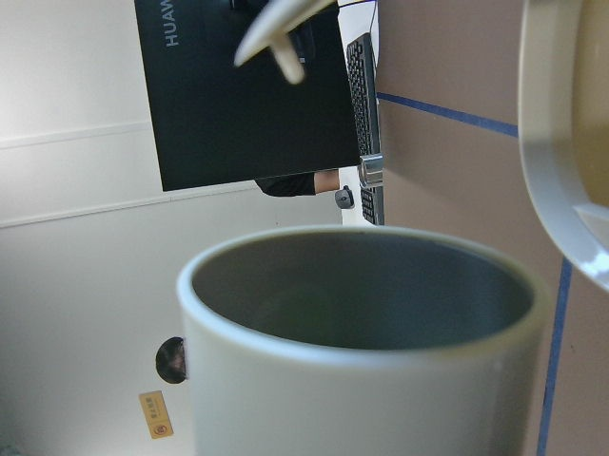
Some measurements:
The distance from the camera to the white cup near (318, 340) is 121 millimeters.
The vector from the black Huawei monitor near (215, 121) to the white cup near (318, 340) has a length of 610 millimeters.
